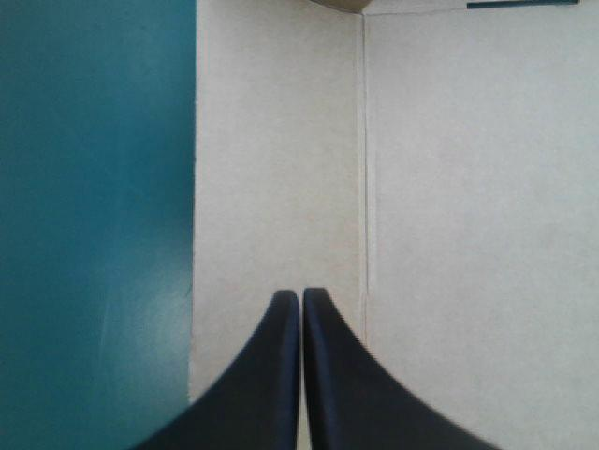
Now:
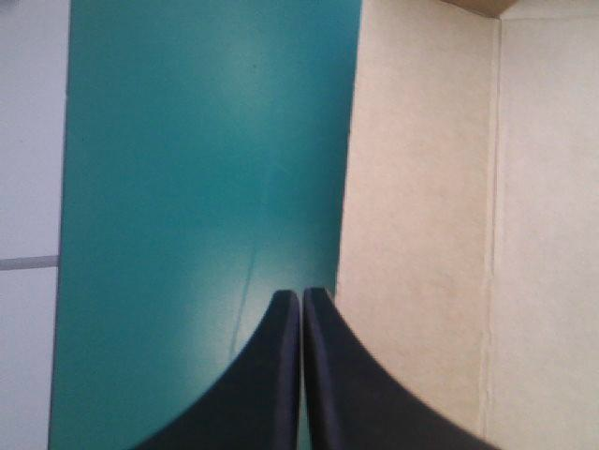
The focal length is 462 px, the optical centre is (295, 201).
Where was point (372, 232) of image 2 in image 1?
[230, 271]
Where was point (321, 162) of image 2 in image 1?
[183, 182]
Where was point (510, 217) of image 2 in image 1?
[383, 233]
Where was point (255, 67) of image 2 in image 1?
[98, 71]
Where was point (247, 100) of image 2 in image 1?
[93, 112]
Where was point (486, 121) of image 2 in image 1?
[353, 130]
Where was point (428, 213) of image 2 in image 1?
[295, 239]
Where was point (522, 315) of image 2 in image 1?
[399, 336]
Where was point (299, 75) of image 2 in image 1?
[151, 80]
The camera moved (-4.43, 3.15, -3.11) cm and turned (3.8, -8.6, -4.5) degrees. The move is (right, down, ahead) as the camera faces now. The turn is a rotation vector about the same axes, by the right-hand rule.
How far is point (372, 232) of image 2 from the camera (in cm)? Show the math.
Same point in image 1: (230, 271)
Lens distortion: small
With the camera's turn undone = (230, 271) rotated by (-3.8, 8.6, 4.5) degrees = (293, 299)
Shift in x = 293 - 372 = -79 px
Pixels from centre = 293 - 295 = -2 px
Depth = (focal length * move right - pixels from centre * move ahead) / shift = (462 * (-4.43) - (-2) * (-3.11)) / (-79) = (-2046.66 - 6.22) / (-79) = -2052.88 / (-79) = 26.0 cm
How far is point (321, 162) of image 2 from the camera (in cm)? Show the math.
Same point in image 1: (183, 182)
Lens distortion: small
With the camera's turn undone = (183, 182) rotated by (-3.8, 8.6, 4.5) degrees = (255, 207)
Shift in x = 255 - 321 = -66 px
Pixels from centre = 255 - 295 = -40 px
Depth = (focal length * move right - pixels from centre * move ahead) / shift = (462 * (-4.43) - (-40) * (-3.11)) / (-66) = (-2046.66 - 124.4) / (-66) = -2171.06 / (-66) = 32.9 cm
